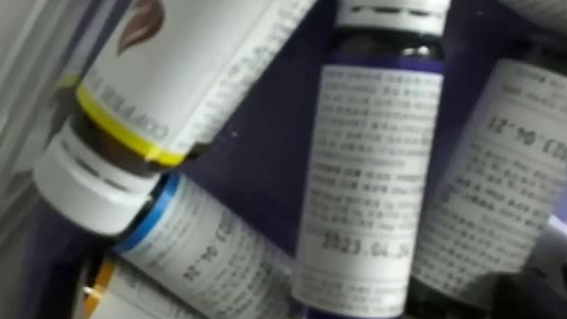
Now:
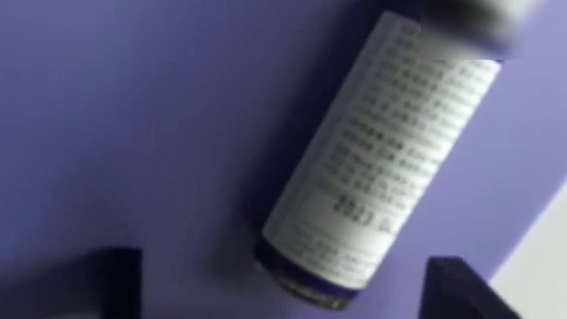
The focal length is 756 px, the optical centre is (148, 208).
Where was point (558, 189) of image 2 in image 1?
out of view
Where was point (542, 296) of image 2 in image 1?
out of view
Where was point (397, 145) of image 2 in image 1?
moved
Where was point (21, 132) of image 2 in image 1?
out of view
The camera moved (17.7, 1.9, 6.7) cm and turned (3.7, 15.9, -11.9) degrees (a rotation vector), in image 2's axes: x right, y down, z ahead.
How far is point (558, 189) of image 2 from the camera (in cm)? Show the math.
Same point in image 1: out of view, so can't triangulate
Depth ≈ 17.5 cm
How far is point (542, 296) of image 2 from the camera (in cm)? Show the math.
Same point in image 1: out of view, so can't triangulate
Depth ≈ 18.7 cm
